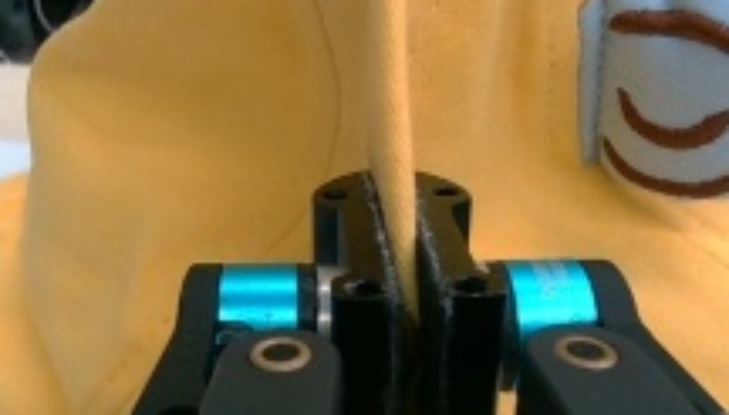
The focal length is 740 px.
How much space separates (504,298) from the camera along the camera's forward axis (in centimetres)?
8.0

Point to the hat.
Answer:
(322, 48)

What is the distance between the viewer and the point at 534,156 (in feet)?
0.482

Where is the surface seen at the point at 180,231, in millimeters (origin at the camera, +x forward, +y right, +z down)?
(153, -39, 5)

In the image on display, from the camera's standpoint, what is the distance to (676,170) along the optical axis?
14.5 cm

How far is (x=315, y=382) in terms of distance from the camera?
67mm

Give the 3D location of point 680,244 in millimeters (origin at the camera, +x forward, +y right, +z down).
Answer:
(148, 61, 7)

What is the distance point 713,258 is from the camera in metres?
0.148

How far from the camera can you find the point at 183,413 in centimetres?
7.0

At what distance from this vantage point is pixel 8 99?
0.275 m

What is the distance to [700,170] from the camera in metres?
0.143

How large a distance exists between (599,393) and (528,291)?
0.063 ft

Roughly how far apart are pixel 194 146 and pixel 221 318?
83mm
